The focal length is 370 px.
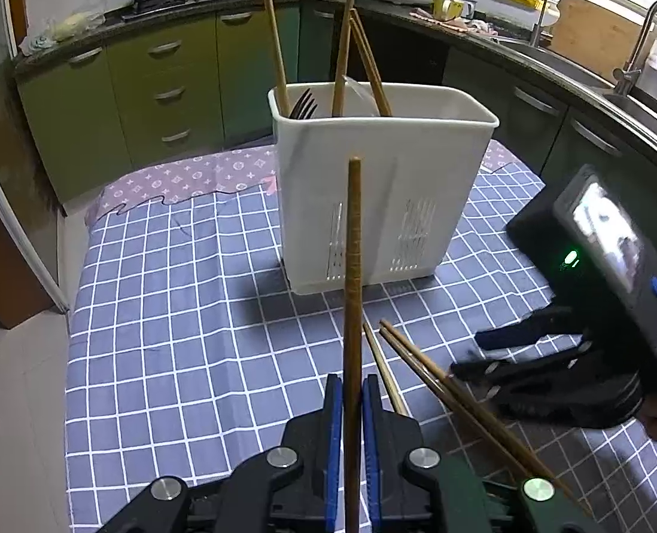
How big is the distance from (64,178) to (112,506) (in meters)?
1.677

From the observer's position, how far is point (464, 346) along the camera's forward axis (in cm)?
28.0

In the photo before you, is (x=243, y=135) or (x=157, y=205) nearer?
(x=157, y=205)

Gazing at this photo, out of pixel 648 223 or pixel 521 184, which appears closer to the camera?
pixel 521 184

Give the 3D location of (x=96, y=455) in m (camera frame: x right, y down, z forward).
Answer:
(-0.171, 0.131, 0.201)

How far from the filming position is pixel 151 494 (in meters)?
0.060

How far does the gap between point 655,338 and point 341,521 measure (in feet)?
0.667

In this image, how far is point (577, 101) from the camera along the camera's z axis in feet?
2.101

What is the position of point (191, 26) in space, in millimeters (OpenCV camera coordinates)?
(-580, -1013, 1225)

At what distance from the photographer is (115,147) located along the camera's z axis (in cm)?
140.9

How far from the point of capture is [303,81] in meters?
1.662

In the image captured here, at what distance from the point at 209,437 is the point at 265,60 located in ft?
5.641

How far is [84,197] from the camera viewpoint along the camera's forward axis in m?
1.468

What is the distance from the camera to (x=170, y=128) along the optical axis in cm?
151.9

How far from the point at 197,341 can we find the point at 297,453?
217 mm

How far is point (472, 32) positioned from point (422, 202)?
3.325 ft

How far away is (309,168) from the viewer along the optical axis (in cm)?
21.1

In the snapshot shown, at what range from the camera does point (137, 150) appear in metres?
1.491

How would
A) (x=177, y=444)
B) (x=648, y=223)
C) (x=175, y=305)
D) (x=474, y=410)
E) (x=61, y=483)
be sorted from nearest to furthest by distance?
(x=177, y=444)
(x=474, y=410)
(x=175, y=305)
(x=648, y=223)
(x=61, y=483)

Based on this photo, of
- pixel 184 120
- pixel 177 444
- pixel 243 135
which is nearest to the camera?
pixel 177 444

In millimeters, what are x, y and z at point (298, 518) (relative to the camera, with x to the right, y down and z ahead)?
(-7, 51, 62)

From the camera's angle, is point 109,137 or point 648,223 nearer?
point 648,223

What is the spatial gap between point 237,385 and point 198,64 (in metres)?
1.568
